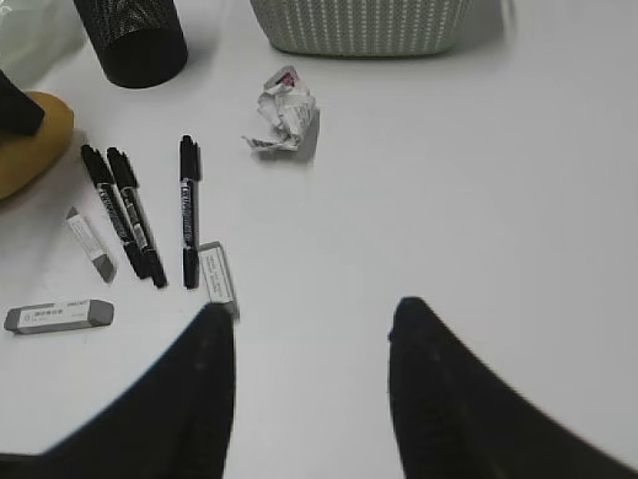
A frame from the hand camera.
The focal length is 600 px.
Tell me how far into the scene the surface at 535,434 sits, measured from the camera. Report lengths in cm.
Approximately 7.6 cm
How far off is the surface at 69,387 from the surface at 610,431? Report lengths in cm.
Approximately 29.8 cm
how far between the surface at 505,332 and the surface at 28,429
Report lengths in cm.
Approximately 27.6 cm
